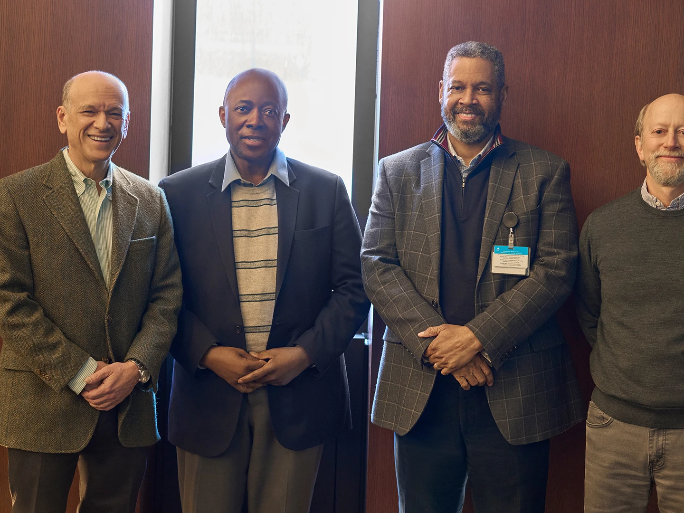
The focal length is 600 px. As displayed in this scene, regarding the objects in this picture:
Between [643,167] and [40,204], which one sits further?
[643,167]

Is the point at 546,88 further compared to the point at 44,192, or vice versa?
the point at 546,88

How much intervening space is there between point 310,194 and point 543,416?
115cm

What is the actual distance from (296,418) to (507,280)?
89cm

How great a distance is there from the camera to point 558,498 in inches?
101

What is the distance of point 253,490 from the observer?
2.19 m

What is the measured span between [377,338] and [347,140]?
982mm

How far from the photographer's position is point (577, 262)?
2104mm

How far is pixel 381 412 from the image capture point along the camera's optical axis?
7.04ft

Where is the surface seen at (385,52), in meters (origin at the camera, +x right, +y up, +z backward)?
(0.20, 0.90, -2.66)

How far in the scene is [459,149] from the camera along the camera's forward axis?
2.22 metres

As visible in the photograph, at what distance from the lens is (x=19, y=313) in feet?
6.20

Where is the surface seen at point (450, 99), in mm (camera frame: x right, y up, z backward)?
(394, 571, -2168)

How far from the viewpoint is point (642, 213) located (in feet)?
6.43

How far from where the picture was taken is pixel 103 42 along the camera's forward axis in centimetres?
270

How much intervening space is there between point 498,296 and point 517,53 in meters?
1.18

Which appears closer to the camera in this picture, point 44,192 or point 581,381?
point 44,192

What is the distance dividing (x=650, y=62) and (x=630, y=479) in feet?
5.48

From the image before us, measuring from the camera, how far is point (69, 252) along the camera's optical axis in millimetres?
1978

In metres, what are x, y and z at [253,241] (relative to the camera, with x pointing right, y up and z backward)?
(-0.32, 0.05, -2.24)

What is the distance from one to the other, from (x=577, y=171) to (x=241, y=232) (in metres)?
1.44
